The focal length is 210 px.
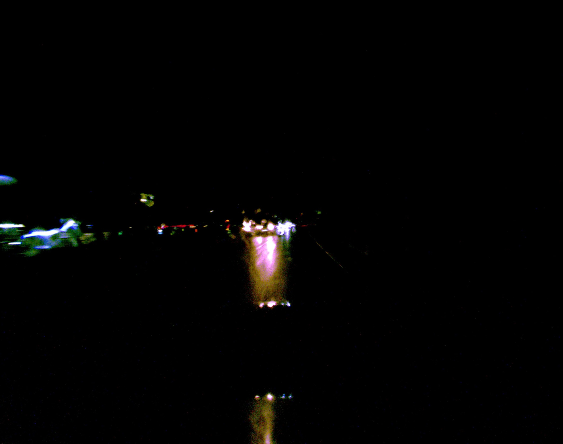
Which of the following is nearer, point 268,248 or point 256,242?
point 268,248

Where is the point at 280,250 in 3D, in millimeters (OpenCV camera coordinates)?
(-281, 1557, 11178)

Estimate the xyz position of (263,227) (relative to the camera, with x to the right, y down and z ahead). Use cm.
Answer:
(-282, 87, 2669)

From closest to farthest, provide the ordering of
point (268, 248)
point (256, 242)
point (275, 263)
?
point (275, 263) → point (268, 248) → point (256, 242)

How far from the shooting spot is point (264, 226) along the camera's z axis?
26.6 meters

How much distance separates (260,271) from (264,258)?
7.37 ft

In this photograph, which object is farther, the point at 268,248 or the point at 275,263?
the point at 268,248

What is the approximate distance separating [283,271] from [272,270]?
1.21 ft

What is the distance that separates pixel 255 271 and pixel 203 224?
227 feet

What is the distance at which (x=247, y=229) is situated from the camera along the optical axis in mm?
40431

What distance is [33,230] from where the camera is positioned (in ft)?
167

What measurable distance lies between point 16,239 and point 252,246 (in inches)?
2185

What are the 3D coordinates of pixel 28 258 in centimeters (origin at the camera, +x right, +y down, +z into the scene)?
(-3393, 487, 2782)

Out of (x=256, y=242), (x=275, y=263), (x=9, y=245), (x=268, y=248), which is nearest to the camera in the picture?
(x=275, y=263)

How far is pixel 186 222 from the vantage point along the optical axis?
59775 mm

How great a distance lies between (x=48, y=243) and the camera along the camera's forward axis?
22.8 m

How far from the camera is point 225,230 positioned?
21.9 meters

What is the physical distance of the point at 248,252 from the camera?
10677 mm

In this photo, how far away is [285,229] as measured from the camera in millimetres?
50215

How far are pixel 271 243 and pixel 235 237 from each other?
6865mm

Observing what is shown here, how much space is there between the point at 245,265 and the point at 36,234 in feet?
243

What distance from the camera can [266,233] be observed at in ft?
87.2
